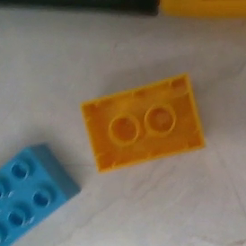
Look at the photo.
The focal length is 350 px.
**The upturned yellow plastic brick at pixel <143, 121>: how wide? Use a full sentence.**
The real-world width of the upturned yellow plastic brick at pixel <143, 121> is close to 3.0 cm.

**Give me the longest visible dimension of the upturned yellow plastic brick at pixel <143, 121>. Use a full sentence.**
From one end to the other, the upturned yellow plastic brick at pixel <143, 121> is roughly 4.7 cm.

**Estimate depth: the upturned yellow plastic brick at pixel <143, 121>. Use a full sentence.**
In camera coordinates, the upturned yellow plastic brick at pixel <143, 121> has a depth of 15.1 cm.

